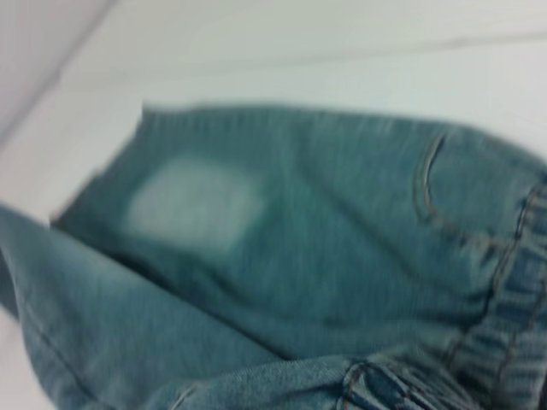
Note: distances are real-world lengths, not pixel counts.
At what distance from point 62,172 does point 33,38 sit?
316mm

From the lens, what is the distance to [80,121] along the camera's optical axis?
76.9 centimetres

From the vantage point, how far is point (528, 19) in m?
0.364

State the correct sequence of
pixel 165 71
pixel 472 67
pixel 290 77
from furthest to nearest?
1. pixel 165 71
2. pixel 290 77
3. pixel 472 67

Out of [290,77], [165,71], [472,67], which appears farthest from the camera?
[165,71]

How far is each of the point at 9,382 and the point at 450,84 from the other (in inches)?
17.68

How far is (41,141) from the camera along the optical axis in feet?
2.658

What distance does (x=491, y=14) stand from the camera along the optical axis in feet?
1.265

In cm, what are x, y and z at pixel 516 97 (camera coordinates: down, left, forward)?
(-6.9, -15.2, 33.4)

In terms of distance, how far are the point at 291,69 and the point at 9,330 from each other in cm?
37.9

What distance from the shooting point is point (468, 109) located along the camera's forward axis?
352 millimetres

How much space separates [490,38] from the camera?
37.5 cm

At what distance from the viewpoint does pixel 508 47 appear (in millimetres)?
360

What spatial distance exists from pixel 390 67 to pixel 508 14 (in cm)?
9.1

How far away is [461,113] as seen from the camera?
35.3 centimetres

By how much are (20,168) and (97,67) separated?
0.213 metres

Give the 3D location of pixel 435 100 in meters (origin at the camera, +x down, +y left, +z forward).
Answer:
(-0.076, -0.112, 0.372)

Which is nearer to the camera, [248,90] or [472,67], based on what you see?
[472,67]

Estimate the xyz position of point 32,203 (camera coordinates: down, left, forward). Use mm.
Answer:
(-3, 326, 689)

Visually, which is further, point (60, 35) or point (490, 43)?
point (60, 35)

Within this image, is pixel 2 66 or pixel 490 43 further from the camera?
pixel 2 66

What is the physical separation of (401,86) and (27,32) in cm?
71.5

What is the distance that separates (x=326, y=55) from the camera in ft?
1.578
